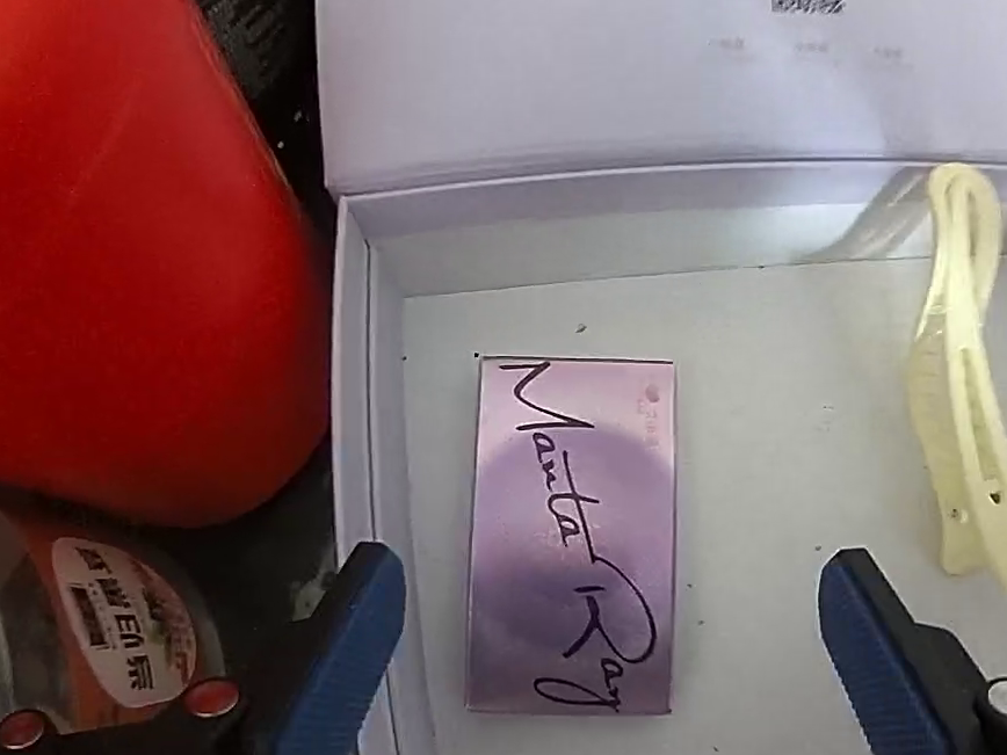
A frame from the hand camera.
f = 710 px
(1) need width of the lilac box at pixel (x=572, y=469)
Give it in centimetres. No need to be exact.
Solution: 5 centimetres.
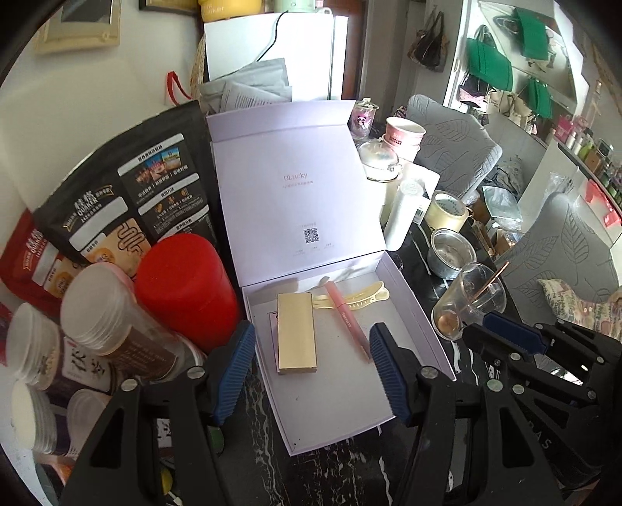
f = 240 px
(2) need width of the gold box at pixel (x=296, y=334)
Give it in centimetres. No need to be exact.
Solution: 4 centimetres.
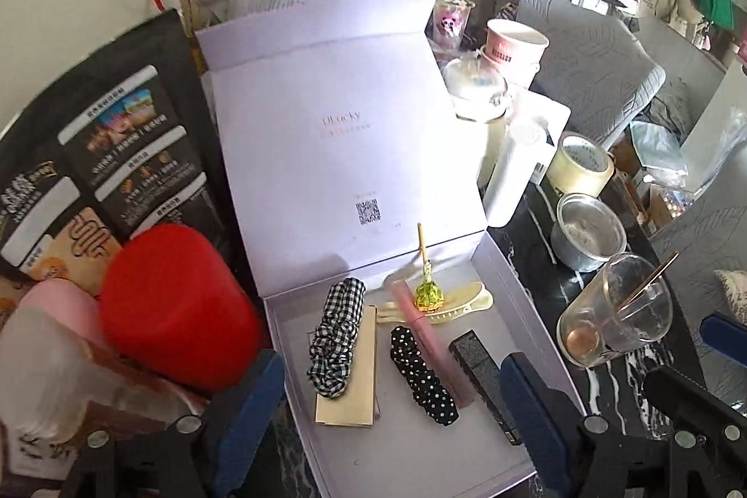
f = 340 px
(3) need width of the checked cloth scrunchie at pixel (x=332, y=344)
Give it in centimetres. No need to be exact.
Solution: 3 centimetres.
